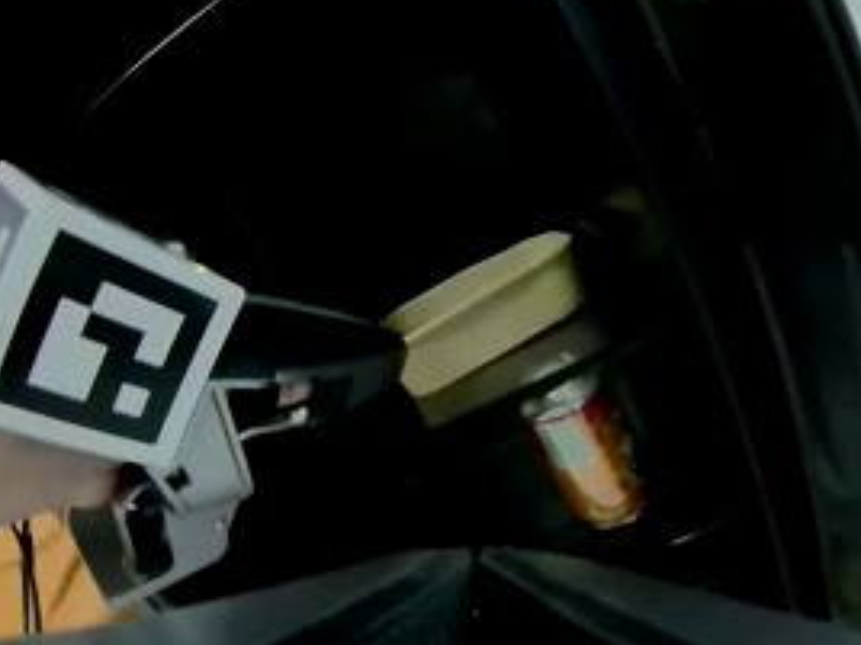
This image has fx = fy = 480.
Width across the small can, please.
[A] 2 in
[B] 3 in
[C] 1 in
A
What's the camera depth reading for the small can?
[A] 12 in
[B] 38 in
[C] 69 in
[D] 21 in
A
